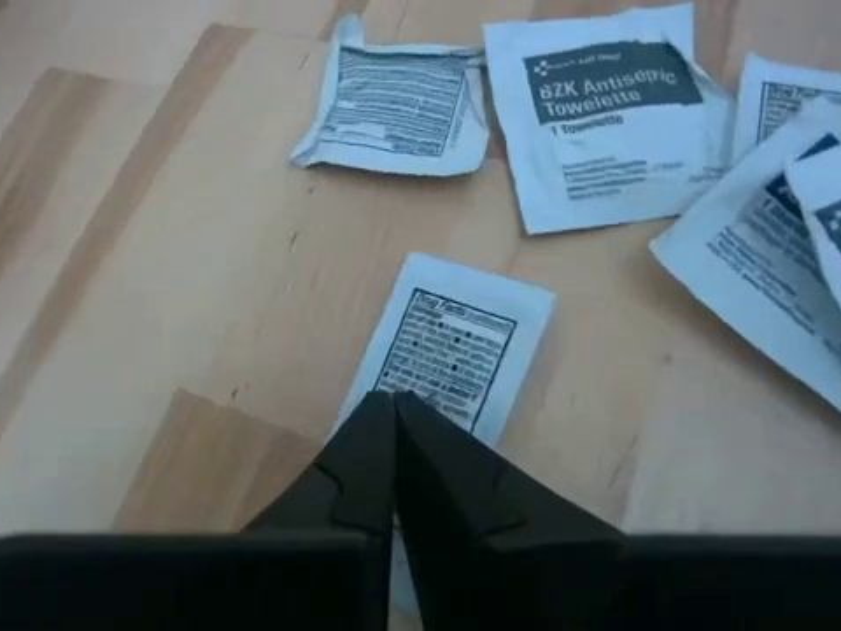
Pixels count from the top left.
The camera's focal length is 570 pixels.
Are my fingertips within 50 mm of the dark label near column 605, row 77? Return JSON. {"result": false}
